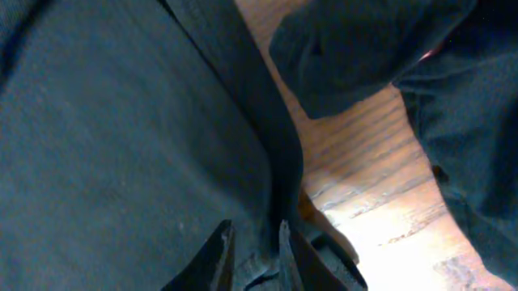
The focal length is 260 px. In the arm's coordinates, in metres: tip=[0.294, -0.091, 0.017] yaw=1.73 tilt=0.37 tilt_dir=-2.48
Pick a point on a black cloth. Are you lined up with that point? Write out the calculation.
Black cloth: at (350, 47)
Spot straight below the gripper: (266, 216)
Offset right in the image: about 0.029 m
Offset up in the image: about 0.064 m
Image right, in the arm's axes = (cos(yaw), sin(yaw)) = (cos(1.73), sin(1.73)) = (-0.159, 0.987)
Image up, in the arm's axes = (-sin(yaw), cos(yaw)) = (-0.987, -0.159)
Move = offset right * image right + offset up * image up = 0.029 * (-0.159, 0.987) + 0.064 * (-0.987, -0.159) = (-0.068, 0.018) m
Target = tip + move = (0.294, -0.091) + (-0.068, 0.018) = (0.226, -0.073) m
Length of the move = sqrt((-0.068)^2 + 0.018^2) = 0.070 m
Lined up (within 0.02 m)? 0.070 >= 0.02, so no
